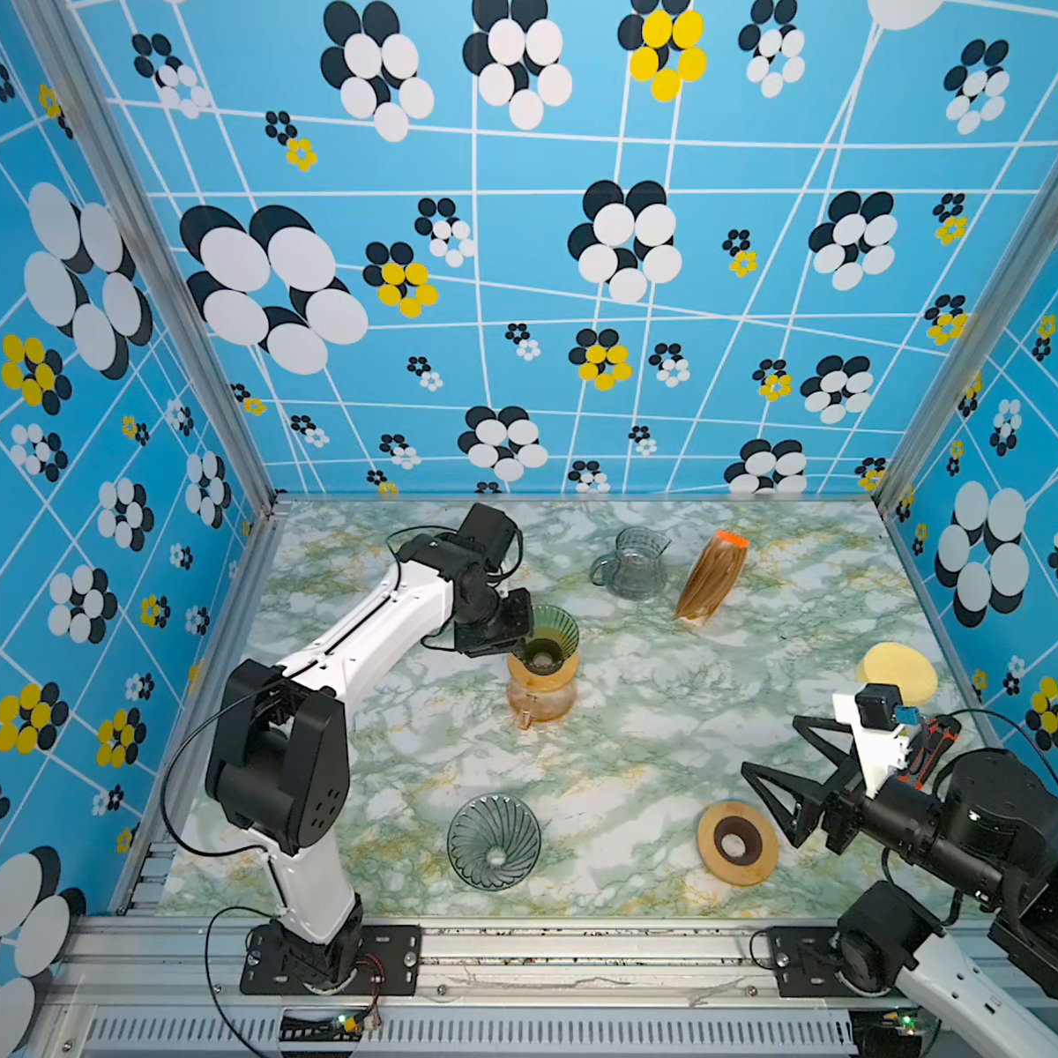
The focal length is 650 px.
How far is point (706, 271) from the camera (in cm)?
93.8
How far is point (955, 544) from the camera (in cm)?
106.7
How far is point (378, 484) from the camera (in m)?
1.254
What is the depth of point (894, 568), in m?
1.127
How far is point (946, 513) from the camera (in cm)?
108.7
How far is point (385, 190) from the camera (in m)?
0.856
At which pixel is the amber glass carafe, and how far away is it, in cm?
(529, 706), 96.1 cm
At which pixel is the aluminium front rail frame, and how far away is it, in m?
(491, 986), 0.739 m
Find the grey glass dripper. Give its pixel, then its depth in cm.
(493, 841), 82.1 cm
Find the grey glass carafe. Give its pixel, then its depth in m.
(636, 569), 1.035 m
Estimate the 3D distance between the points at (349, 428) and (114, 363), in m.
0.381
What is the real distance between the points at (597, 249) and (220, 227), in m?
0.517
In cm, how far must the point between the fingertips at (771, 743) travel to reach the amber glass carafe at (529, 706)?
39.8
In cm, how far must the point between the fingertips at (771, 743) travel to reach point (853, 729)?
11.0
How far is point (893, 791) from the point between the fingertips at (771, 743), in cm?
11.8
